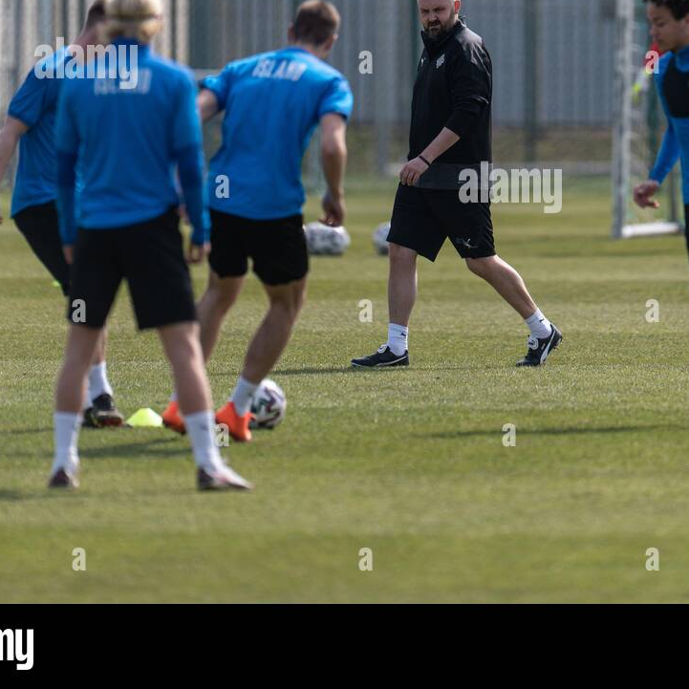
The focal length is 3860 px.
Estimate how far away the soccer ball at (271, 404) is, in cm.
1653.1
